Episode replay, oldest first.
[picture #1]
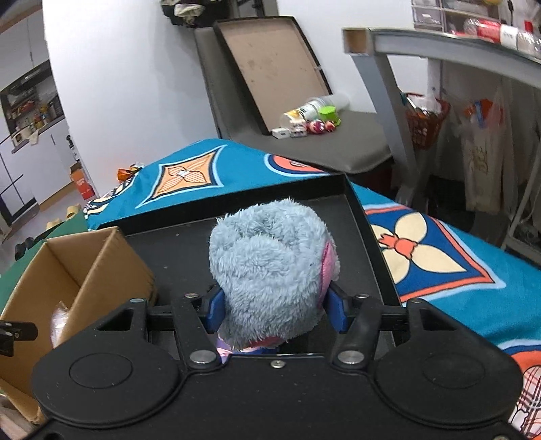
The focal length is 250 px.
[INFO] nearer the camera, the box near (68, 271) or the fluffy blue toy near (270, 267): the fluffy blue toy
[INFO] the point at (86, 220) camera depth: 45.1 centimeters
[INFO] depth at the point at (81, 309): 14.0 centimeters
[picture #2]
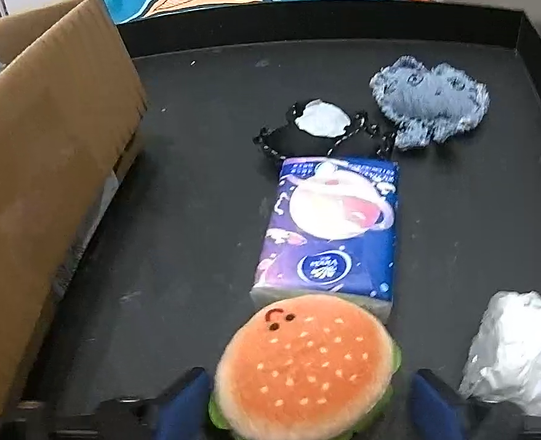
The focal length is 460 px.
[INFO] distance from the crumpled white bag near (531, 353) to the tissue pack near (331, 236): 8.4 centimeters
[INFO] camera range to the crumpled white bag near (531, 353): 12.2 centimeters
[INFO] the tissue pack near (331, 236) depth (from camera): 17.2 centimeters
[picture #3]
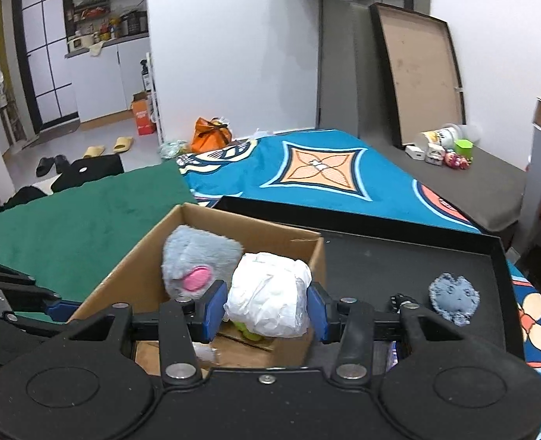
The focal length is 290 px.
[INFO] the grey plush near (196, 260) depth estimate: 22.5 centimeters
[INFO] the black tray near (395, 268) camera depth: 33.0 centimeters
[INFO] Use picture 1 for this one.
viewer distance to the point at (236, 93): 67.0 centimeters
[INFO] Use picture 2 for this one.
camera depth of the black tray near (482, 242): 18.6 centimeters
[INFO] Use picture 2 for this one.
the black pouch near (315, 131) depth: 22.1 centimeters
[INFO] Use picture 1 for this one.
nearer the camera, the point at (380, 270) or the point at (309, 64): the point at (380, 270)
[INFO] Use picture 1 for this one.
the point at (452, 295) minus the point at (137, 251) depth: -13.5 centimeters
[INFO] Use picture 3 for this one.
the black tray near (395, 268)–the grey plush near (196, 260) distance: 23.7 centimeters
